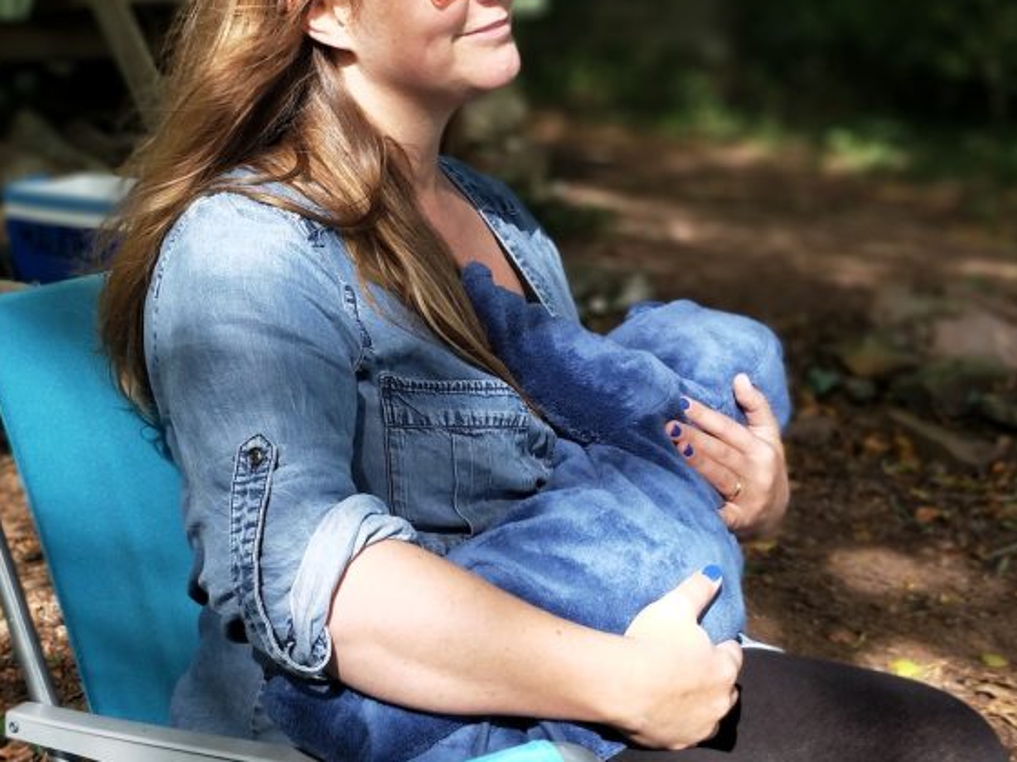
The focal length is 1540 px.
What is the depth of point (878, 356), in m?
5.465
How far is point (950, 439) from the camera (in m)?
4.812
